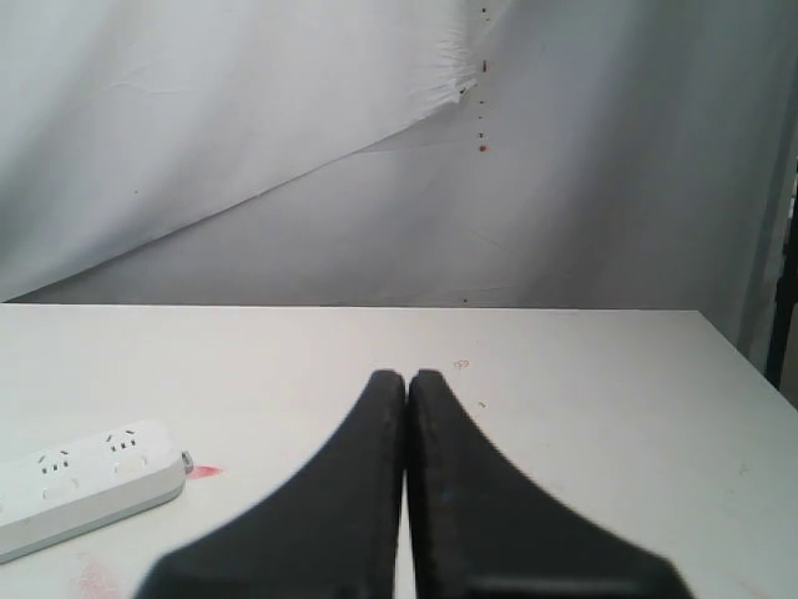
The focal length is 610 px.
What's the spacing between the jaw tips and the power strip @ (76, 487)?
I estimate 35.6 cm.
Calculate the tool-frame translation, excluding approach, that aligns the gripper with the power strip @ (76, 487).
Move 20.2 cm to the left and 19.0 cm down.
